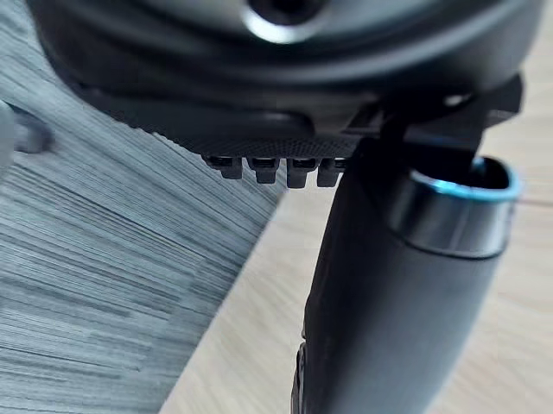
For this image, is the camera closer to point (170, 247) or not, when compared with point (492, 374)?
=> No.
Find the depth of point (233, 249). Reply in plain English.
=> Approximately 722 mm.
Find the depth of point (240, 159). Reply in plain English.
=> Looks like 117 mm.
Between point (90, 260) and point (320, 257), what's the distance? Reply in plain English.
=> About 625 mm.
